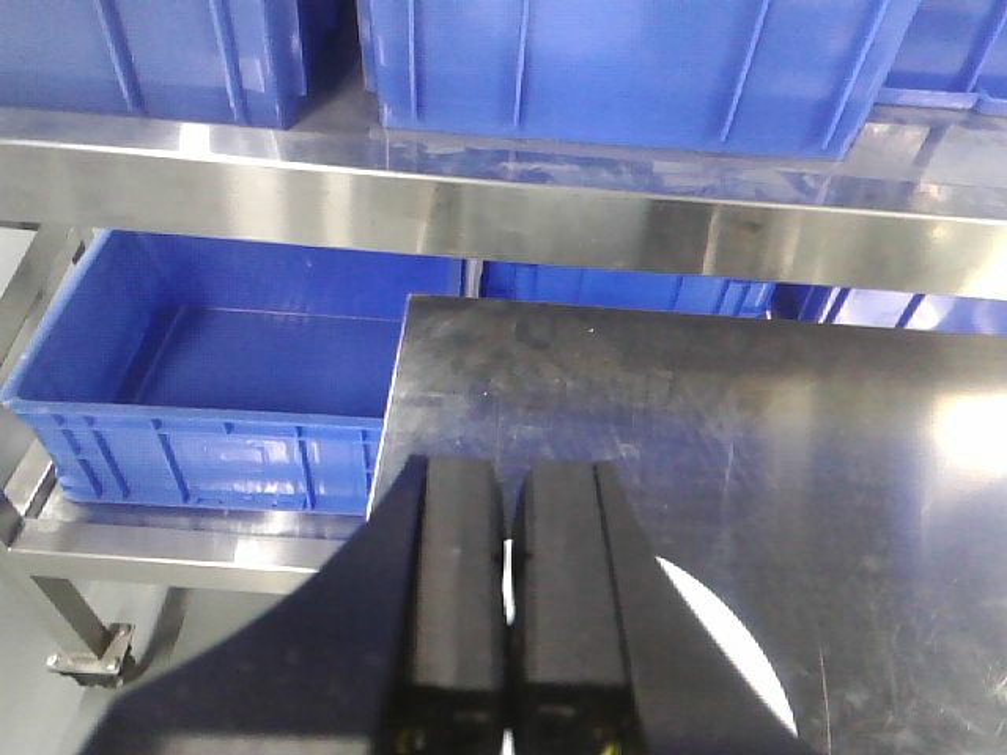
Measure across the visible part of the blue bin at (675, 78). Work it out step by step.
True span ≈ 30.4 cm
Opposite edges: (375, 78), (883, 78)
Span in pixels = 883 - 375 = 508 px
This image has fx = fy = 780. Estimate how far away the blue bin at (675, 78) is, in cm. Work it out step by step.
Distance = focal length · true span / span in pixels = 780 · 30.4 / 508 = 46.7 cm
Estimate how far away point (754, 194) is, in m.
0.467
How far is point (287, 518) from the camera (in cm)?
85.6
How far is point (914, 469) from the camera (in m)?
0.455
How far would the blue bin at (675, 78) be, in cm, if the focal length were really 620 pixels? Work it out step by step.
Distance = focal length · true span / span in pixels = 620 · 30.4 / 508 = 37.1 cm
